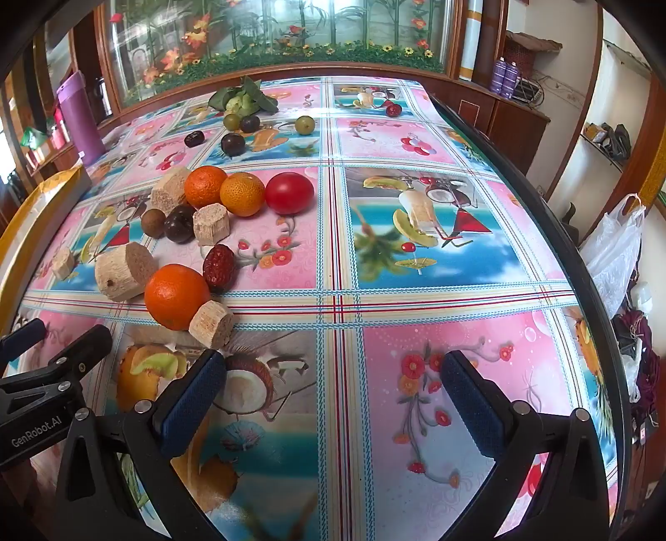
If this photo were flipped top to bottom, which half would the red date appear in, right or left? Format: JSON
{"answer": "left"}
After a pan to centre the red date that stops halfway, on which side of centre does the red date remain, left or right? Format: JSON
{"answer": "left"}
